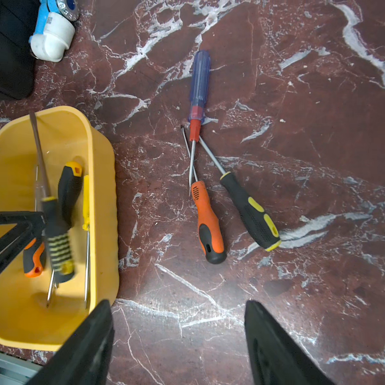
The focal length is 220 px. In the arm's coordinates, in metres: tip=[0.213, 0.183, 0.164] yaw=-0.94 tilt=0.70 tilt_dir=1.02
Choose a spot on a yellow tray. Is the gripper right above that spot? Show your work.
Yellow tray: at (104, 187)
Spot straight below the gripper: (221, 264)
Offset right in the picture ~ -0.126 m
Offset up in the picture ~ 0.080 m
Picture right, in the arm's axes = (cos(yaw), sin(yaw)) = (cos(-0.94), sin(-0.94)) = (0.590, -0.808)
Picture up, in the arm's axes = (-sin(yaw), cos(yaw)) = (0.808, 0.590)
Move = offset right * picture right + offset up * picture up = -0.126 * (0.590, -0.808) + 0.080 * (0.808, 0.590) = (-0.010, 0.149) m
Goal = tip + move = (0.213, 0.183) + (-0.010, 0.149) = (0.203, 0.332) m
Distance to move = sqrt((-0.010)**2 + 0.149**2) = 0.149 m
Lined up (within 0.02 m)? 0.149 >= 0.02, so no
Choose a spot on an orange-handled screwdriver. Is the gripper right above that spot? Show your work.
Orange-handled screwdriver: at (210, 226)
Spot straight below the gripper: (221, 264)
Offset right in the picture ~ -0.007 m
Offset up in the picture ~ 0.038 m
Picture right, in the arm's axes = (cos(yaw), sin(yaw)) = (cos(-0.94), sin(-0.94)) = (0.590, -0.808)
Picture up, in the arm's axes = (-sin(yaw), cos(yaw)) = (0.808, 0.590)
Move = offset right * picture right + offset up * picture up = -0.007 * (0.590, -0.808) + 0.038 * (0.808, 0.590) = (0.027, 0.028) m
Goal = tip + move = (0.213, 0.183) + (0.027, 0.028) = (0.240, 0.211) m
Distance to move = sqrt(0.027**2 + 0.028**2) = 0.039 m
Lined up (within 0.02 m)? 0.039 >= 0.02, so no
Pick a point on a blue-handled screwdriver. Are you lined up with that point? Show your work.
Blue-handled screwdriver: at (200, 83)
Spot straight below the gripper: (221, 264)
Offset right in the picture ~ -0.016 m
Offset up in the picture ~ 0.192 m
Picture right, in the arm's axes = (cos(yaw), sin(yaw)) = (cos(-0.94), sin(-0.94)) = (0.590, -0.808)
Picture up, in the arm's axes = (-sin(yaw), cos(yaw)) = (0.808, 0.590)
Move = offset right * picture right + offset up * picture up = -0.016 * (0.590, -0.808) + 0.192 * (0.808, 0.590) = (0.146, 0.126) m
Goal = tip + move = (0.213, 0.183) + (0.146, 0.126) = (0.359, 0.309) m
Distance to move = sqrt(0.146**2 + 0.126**2) = 0.193 m
Lined up (within 0.02 m)? 0.193 >= 0.02, so no
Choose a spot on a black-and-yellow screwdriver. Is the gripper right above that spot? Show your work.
Black-and-yellow screwdriver: at (250, 213)
Spot straight below the gripper: (221, 264)
Offset right in the picture ~ 0.033 m
Offset up in the picture ~ 0.050 m
Picture right, in the arm's axes = (cos(yaw), sin(yaw)) = (cos(-0.94), sin(-0.94)) = (0.590, -0.808)
Picture up, in the arm's axes = (-sin(yaw), cos(yaw)) = (0.808, 0.590)
Move = offset right * picture right + offset up * picture up = 0.033 * (0.590, -0.808) + 0.050 * (0.808, 0.590) = (0.060, 0.003) m
Goal = tip + move = (0.213, 0.183) + (0.060, 0.003) = (0.273, 0.186) m
Distance to move = sqrt(0.060**2 + 0.003**2) = 0.060 m
Lined up (within 0.02 m)? 0.060 >= 0.02, so no
